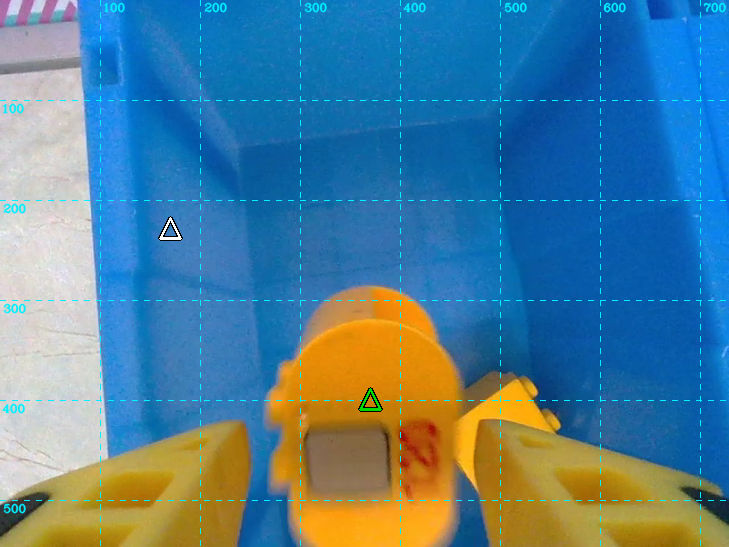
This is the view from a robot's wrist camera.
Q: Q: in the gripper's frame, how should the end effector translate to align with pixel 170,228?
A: 54 mm to the left and 28 mm up.
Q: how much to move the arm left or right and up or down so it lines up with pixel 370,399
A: 2 mm to the right and 12 mm up should do it.
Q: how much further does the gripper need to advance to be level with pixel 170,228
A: 53 mm from the fingertips.
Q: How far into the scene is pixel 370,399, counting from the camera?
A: About 88 mm.
